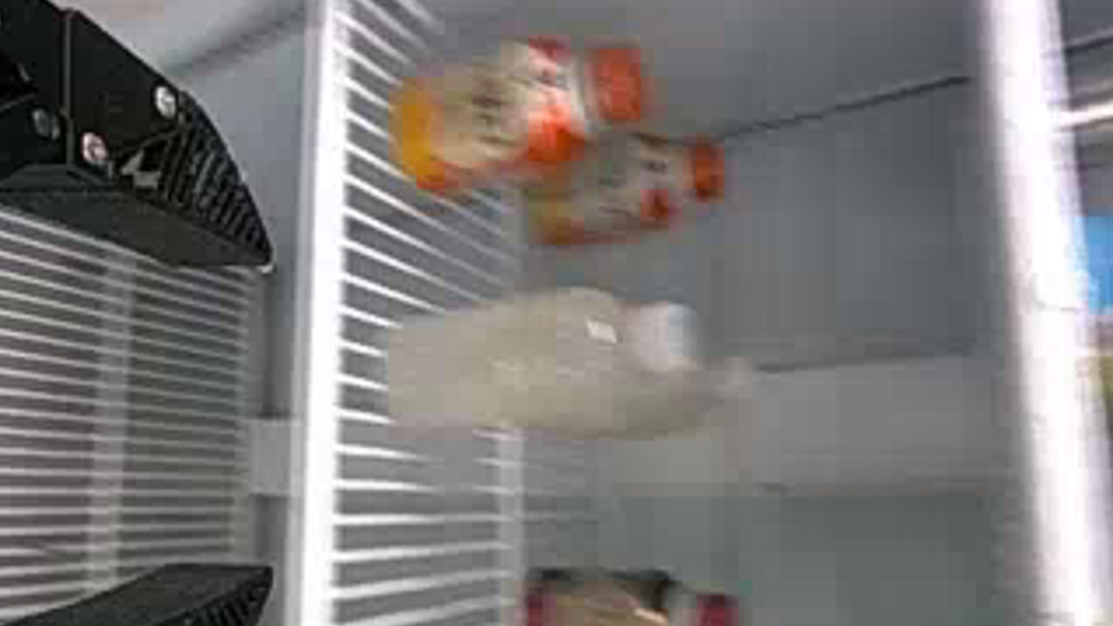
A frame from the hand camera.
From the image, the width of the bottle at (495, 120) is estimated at 2.3 inches.
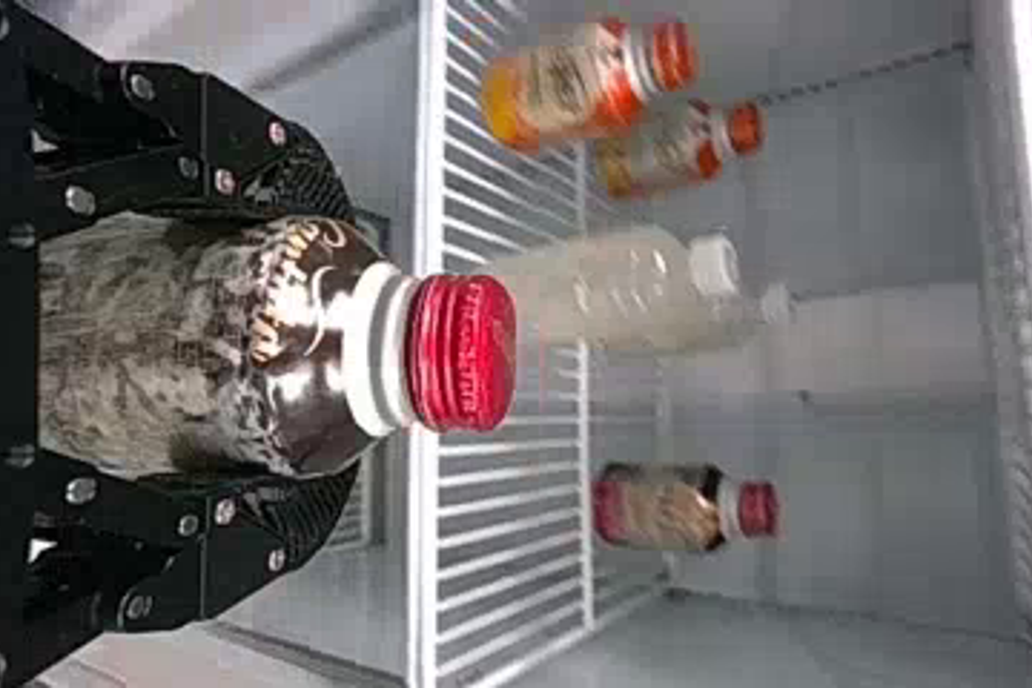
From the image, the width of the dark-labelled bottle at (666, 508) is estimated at 2.3 inches.
